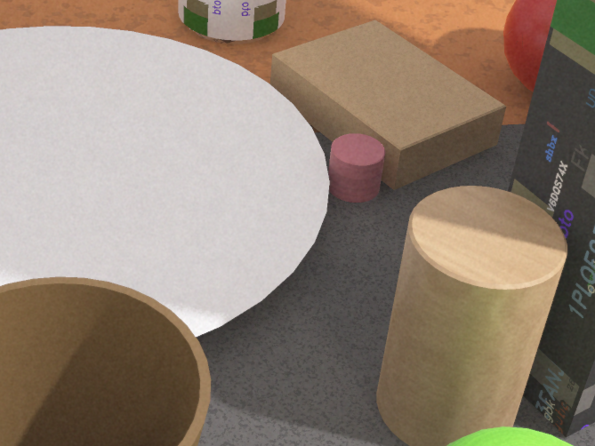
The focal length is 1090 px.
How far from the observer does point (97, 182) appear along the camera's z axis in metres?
0.50

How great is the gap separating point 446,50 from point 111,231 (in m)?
0.25

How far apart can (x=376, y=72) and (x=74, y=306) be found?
26.5cm

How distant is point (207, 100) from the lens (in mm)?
549

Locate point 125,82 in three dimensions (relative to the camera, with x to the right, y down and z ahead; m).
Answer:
(-0.088, -0.072, 0.560)

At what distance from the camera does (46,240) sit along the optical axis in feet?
1.53

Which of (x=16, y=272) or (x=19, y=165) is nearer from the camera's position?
(x=16, y=272)

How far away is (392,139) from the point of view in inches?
20.11

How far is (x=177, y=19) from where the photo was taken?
635mm

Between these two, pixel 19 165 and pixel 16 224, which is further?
pixel 19 165

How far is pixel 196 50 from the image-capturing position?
0.58 m

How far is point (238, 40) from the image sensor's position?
2.003 ft

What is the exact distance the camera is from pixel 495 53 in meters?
0.63

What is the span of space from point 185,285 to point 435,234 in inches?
4.90

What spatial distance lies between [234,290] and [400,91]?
15.9cm

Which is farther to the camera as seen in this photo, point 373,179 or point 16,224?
point 373,179

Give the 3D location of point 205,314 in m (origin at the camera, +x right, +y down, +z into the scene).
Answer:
(-0.036, 0.036, 0.428)

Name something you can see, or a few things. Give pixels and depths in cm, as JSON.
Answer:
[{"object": "box", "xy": [389, 99], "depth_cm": 53.6}, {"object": "cylinder", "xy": [356, 167], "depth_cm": 49.8}, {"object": "plate", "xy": [113, 171], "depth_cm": 50.9}]
